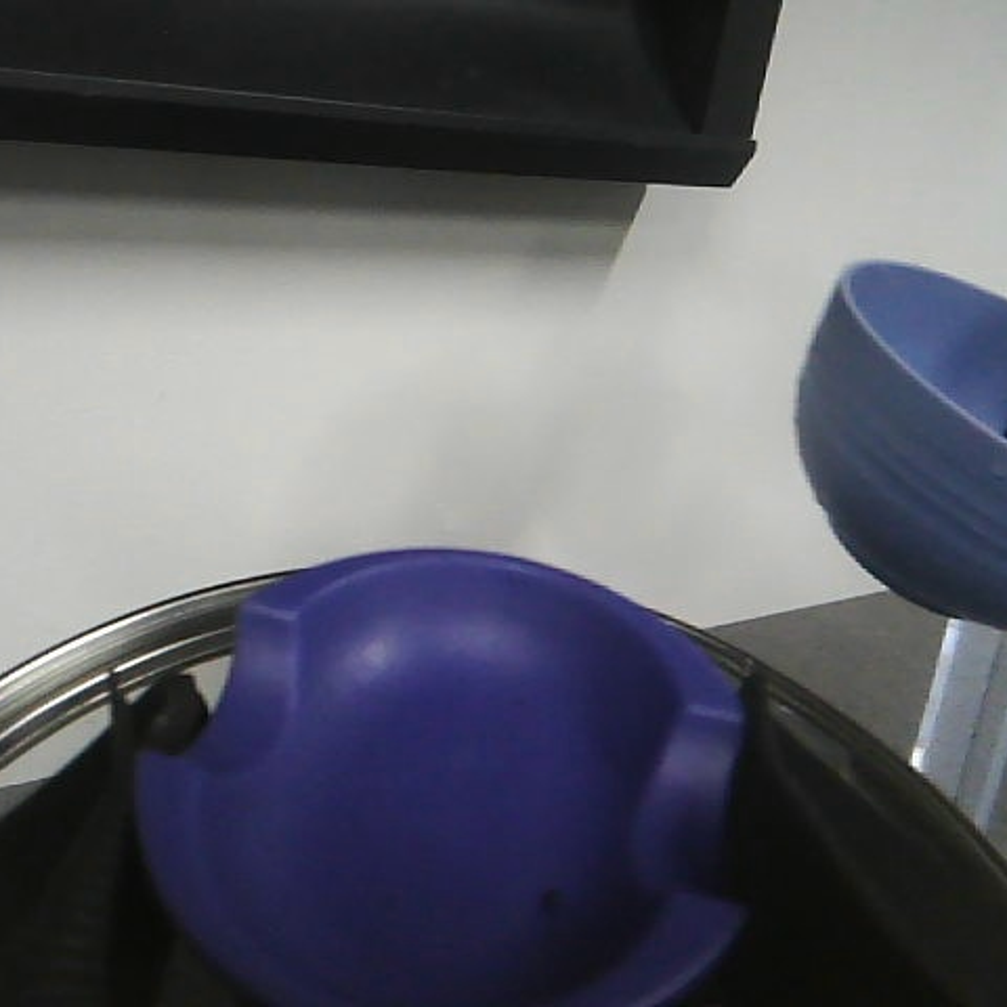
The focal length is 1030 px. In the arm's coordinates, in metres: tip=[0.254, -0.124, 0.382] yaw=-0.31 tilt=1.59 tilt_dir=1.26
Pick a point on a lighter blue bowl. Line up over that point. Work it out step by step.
Lighter blue bowl: pixel (963, 519)
Going straight down, the gripper lands at: (450, 755)
Error right in the picture ≈ 0.130 m
Error up in the picture ≈ 0.138 m
Picture right, in the arm's axes = (cos(yaw), sin(yaw)) = (cos(-0.31), sin(-0.31)) = (0.952, -0.305)
Picture up, in the arm's axes = (-sin(yaw), cos(yaw)) = (0.305, 0.952)
Move = error right × picture right + error up × picture up = 0.130 × (0.952, -0.305) + 0.138 × (0.305, 0.952) = (0.166, 0.092) m
New position = tip + move = (0.254, -0.124) + (0.166, 0.092) = (0.420, -0.032) m
Length of the move = √(0.166² + 0.092²) = 0.190 m
Already lined up (within 0.02 m)? 0.190 ≥ 0.02, so no
